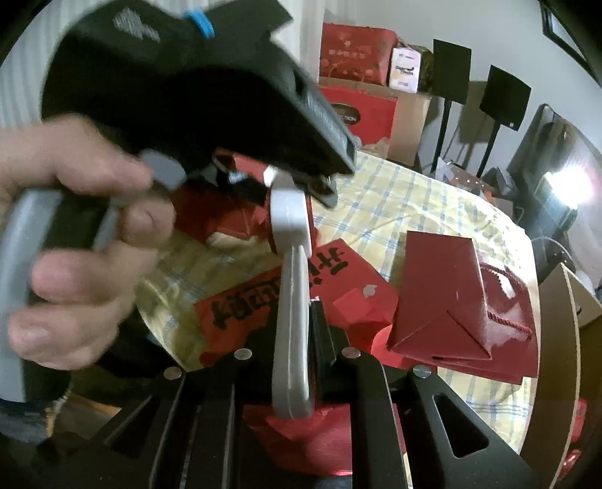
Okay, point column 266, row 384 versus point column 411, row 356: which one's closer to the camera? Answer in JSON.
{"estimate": "point column 266, row 384"}

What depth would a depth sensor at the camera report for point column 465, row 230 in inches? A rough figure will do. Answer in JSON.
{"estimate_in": 9}

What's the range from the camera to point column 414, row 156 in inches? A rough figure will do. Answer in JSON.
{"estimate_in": 26}

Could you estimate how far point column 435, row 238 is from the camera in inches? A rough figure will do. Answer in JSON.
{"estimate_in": 8}

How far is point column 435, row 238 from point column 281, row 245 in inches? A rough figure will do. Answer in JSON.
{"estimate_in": 7}

